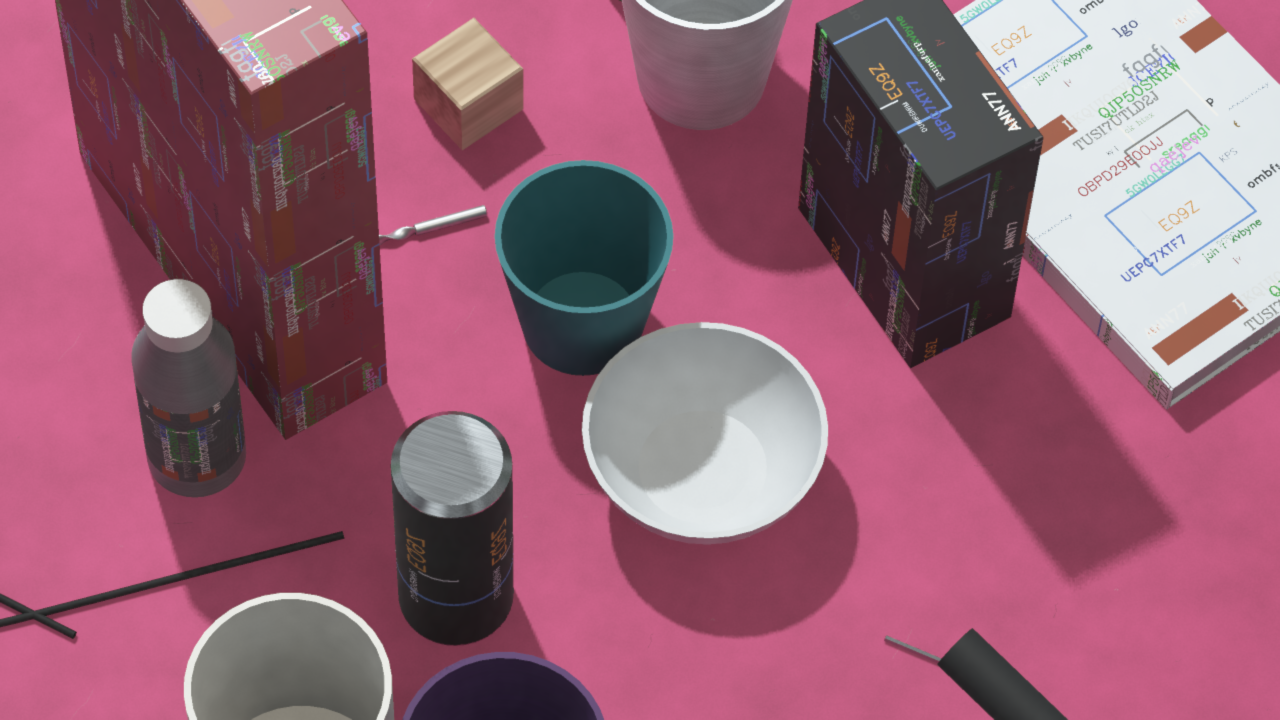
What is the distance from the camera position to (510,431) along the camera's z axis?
213.4 centimetres

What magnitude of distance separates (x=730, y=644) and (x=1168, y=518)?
216mm

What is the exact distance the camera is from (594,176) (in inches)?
83.42

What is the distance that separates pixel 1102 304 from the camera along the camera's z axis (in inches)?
84.73

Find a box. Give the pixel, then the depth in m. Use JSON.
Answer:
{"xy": [917, 172], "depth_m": 2.026}

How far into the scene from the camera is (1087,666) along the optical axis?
2079 millimetres

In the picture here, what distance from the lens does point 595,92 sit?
2229 mm

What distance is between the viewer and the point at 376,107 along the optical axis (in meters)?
2.222

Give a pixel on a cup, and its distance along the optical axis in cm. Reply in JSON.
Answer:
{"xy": [583, 260], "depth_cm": 216.7}

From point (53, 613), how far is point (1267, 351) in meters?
0.587

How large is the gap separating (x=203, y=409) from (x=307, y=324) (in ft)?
0.199

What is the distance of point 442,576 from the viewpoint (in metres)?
2.013

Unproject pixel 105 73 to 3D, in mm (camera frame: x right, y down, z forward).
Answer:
(-245, -131, 2075)

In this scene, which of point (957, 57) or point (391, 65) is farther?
point (391, 65)

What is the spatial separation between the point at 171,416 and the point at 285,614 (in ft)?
0.409

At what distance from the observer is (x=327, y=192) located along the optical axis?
1.971m

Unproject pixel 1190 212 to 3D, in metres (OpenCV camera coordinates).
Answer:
(0.265, -0.071, 2.179)

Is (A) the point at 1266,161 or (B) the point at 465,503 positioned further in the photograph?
(A) the point at 1266,161
